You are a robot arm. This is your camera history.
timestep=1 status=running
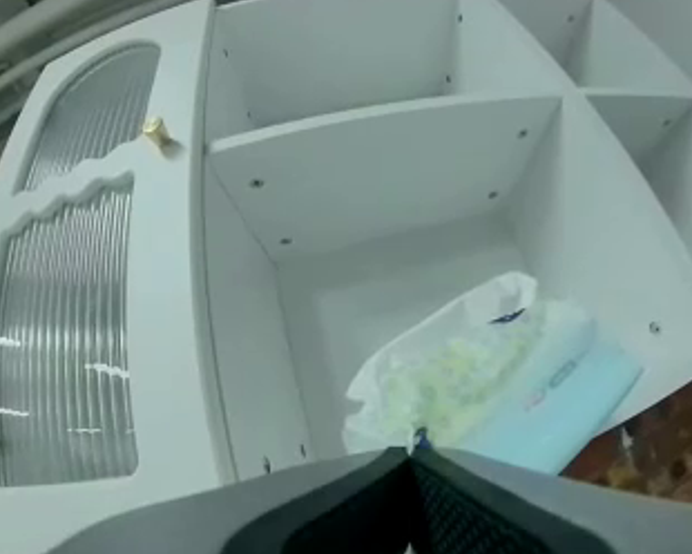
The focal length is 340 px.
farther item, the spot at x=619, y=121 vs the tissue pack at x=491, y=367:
spot at x=619, y=121
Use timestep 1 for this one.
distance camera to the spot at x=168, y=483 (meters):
0.182
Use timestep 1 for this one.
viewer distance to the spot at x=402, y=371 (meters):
0.137
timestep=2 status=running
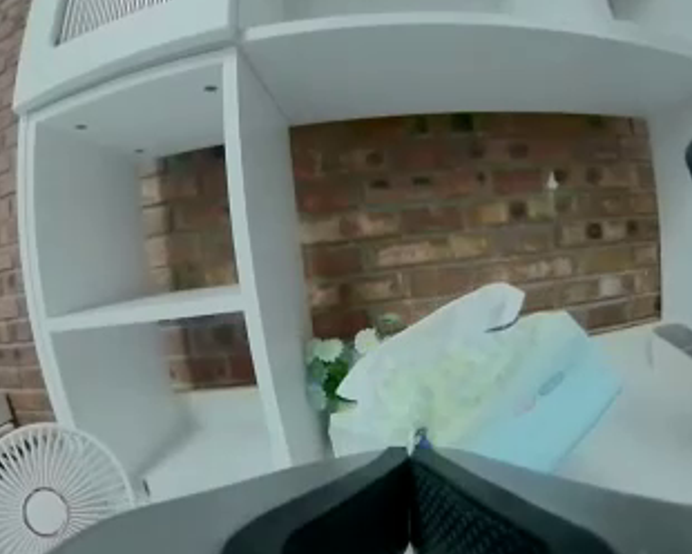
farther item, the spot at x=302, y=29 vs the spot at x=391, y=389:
spot at x=302, y=29
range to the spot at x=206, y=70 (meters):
0.311
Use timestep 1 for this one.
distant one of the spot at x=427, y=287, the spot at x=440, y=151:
spot at x=427, y=287
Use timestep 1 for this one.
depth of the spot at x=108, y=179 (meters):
0.290
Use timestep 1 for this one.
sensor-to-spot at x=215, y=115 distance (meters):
0.367
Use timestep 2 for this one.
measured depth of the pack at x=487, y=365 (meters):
0.129
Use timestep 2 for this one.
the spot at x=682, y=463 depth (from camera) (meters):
0.246
